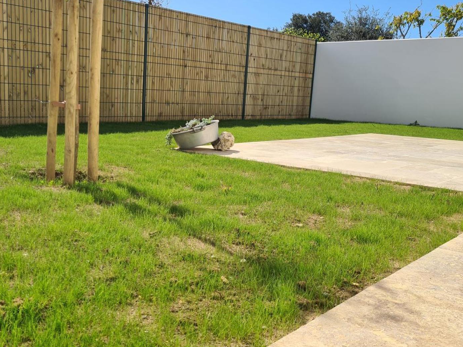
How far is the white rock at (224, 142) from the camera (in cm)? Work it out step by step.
Edge pixels: (211, 143), (234, 143)
Real span ≈ 30.0 cm
Span in pixels = 234 - 211 = 23 px
Focal length ≈ 470 px
Depth = focal length × real span / span in pixels = 470 × 30.0 / 23 = 613.0 cm
